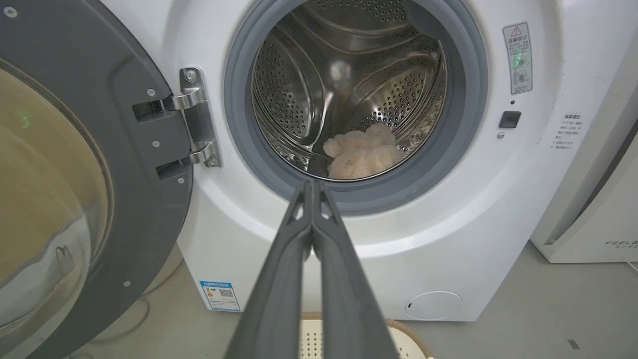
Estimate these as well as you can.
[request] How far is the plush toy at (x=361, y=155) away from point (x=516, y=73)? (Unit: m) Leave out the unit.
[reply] 0.311
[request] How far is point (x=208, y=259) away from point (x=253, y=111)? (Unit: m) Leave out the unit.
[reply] 0.292
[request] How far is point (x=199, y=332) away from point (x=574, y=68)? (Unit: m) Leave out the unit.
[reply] 0.796
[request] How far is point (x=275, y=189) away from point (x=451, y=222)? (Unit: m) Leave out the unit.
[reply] 0.289
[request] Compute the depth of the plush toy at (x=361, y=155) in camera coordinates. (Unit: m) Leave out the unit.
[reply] 0.548
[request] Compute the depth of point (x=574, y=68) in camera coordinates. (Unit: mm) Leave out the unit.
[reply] 254
